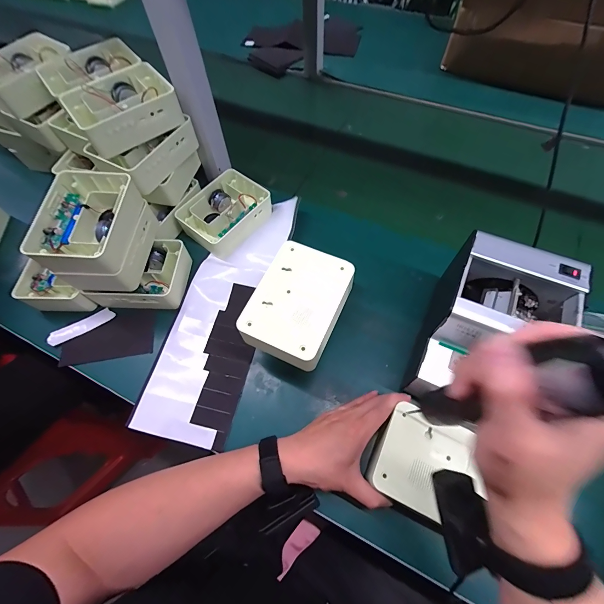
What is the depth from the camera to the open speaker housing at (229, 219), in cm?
55.6
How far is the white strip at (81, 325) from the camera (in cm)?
49.4
